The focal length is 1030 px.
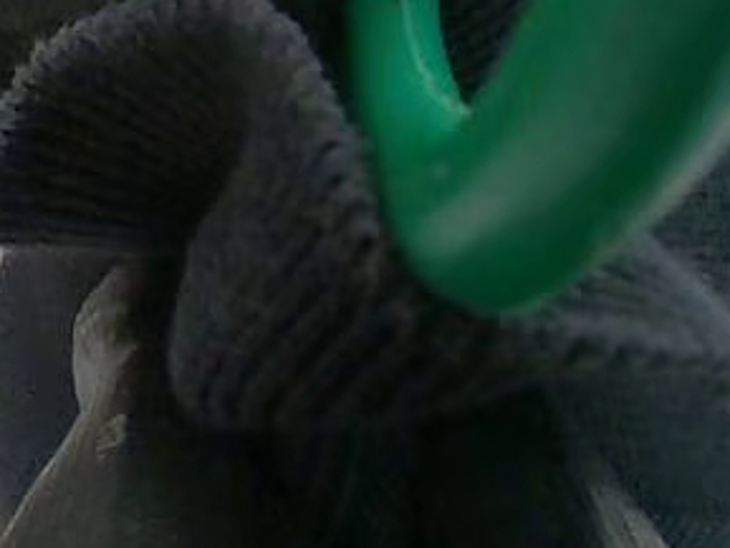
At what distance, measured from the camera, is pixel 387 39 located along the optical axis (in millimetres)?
63

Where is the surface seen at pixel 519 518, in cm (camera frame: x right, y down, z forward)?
(0.9, 1.5, 6.4)

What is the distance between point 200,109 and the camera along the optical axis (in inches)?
2.46

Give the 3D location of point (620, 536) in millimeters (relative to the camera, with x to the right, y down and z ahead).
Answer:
(15, 16, 65)

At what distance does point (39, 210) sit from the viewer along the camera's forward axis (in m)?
0.066

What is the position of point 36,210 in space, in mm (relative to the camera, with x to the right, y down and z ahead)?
(-22, -4, 66)

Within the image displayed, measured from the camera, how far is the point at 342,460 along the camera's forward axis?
6.4cm

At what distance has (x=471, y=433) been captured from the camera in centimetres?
6.6

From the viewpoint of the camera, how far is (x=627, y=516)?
0.068 metres

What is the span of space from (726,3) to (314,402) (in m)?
0.032

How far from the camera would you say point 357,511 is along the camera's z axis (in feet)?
0.211

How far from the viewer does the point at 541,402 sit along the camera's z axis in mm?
69

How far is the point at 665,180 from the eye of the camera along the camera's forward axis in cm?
6.3

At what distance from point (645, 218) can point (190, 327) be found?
0.029 m

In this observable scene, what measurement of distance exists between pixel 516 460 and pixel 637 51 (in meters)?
0.026
